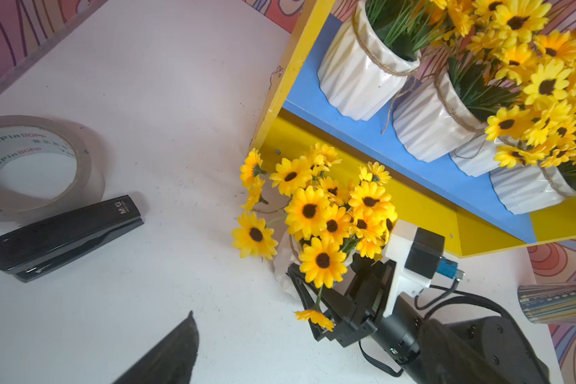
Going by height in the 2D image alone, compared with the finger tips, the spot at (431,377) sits lower.
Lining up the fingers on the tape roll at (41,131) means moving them 261 mm left and 43 mm up.
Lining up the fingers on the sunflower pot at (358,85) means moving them 53 mm right and 79 mm up.
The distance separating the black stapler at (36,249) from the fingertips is 246 mm.
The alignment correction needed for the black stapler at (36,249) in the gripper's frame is 226 mm left and 33 mm down.
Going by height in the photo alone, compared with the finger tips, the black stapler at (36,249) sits higher.
